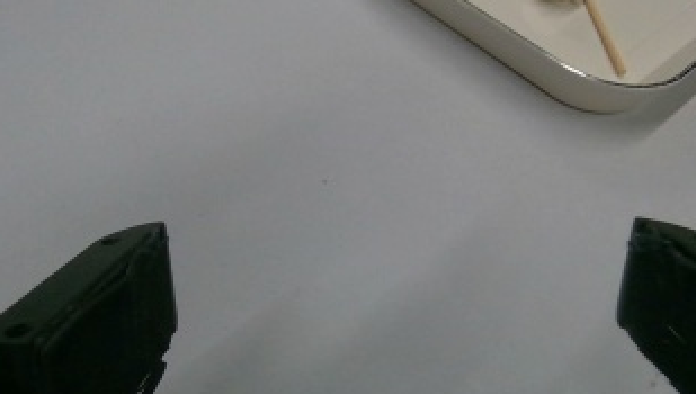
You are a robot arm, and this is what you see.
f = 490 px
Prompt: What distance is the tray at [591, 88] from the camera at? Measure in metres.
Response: 0.167 metres

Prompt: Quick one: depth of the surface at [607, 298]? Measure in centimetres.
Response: 13.7 centimetres

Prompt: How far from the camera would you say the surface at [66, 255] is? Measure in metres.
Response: 0.134 metres

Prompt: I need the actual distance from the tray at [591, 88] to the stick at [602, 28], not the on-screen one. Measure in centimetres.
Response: 5.8 centimetres

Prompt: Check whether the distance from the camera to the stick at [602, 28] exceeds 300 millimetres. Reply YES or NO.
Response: NO

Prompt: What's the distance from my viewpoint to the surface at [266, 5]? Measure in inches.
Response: 8.1 inches

